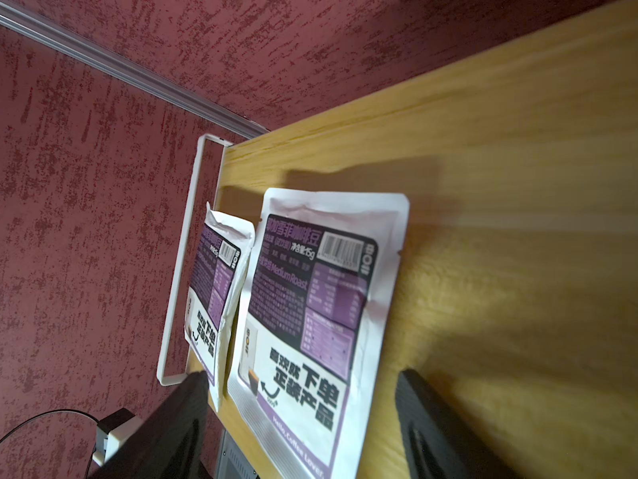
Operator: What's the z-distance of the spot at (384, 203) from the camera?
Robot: 10.7 cm
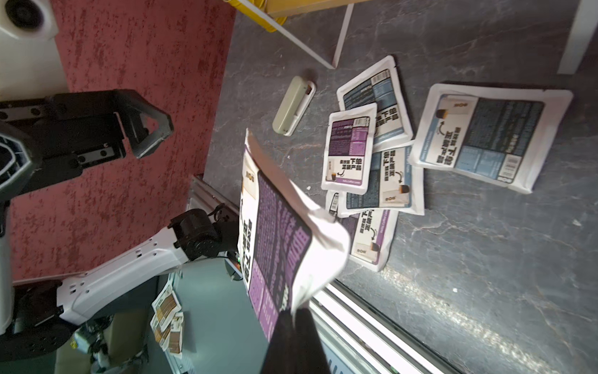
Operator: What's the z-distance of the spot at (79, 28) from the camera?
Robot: 50.2 cm
